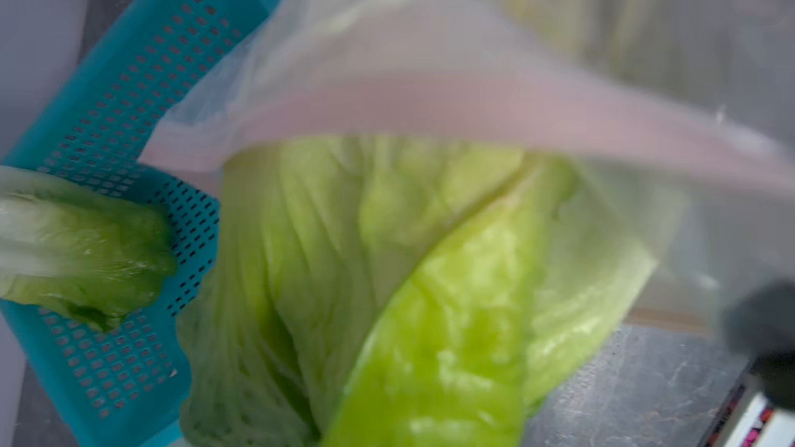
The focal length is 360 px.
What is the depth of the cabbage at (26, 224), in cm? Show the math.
Real size ~ 10.2 cm
Edges: (5, 298), (41, 173)
Size in the image = sqrt((41 - 5)**2 + (298 - 173)**2) = 130 px
Depth = focal length * real size / size in the image = 360 * 10.2 / 130 = 28.2 cm
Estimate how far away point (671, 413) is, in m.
0.311
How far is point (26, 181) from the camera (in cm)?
28.7
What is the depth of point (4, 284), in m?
0.298
